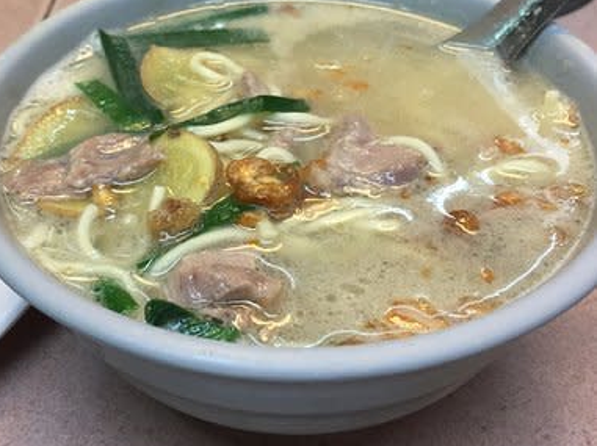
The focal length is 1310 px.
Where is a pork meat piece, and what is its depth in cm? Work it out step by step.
Position in the image: (85, 168)
Edge pixels: (3, 185), (159, 151)
Apparent size = √((159 − 3)² + (185 − 151)²) = 160 px
Actual size ≈ 4.2 cm
Distance from the camera = focal length × actual size ÷ apparent size = 1310 × 4.2 ÷ 160 = 34.4 cm
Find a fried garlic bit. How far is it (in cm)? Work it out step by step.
Position in the image: (265, 183)
Edge pixels: (226, 169), (300, 196)
Apparent size = √((300 − 226)² + (196 − 169)²) = 79 px
Actual size ≈ 2.0 cm
Distance from the camera = focal length × actual size ÷ apparent size = 1310 × 2.0 ÷ 79 = 33.2 cm
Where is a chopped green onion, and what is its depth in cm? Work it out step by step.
Position in the image: (198, 38)
Edge pixels: (127, 39), (268, 36)
Apparent size = √((268 − 127)² + (39 − 36)²) = 141 px
Actual size ≈ 4.3 cm
Distance from the camera = focal length × actual size ÷ apparent size = 1310 × 4.3 ÷ 141 = 40.0 cm
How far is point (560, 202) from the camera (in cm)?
33.5
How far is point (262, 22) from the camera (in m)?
0.408
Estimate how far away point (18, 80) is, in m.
0.359
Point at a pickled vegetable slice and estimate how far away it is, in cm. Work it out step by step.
Position in the image: (61, 129)
Edge pixels: (13, 152), (101, 111)
Apparent size = √((101 − 13)² + (152 − 111)²) = 97 px
Actual size ≈ 2.7 cm
Distance from the camera = focal length × actual size ÷ apparent size = 1310 × 2.7 ÷ 97 = 36.5 cm
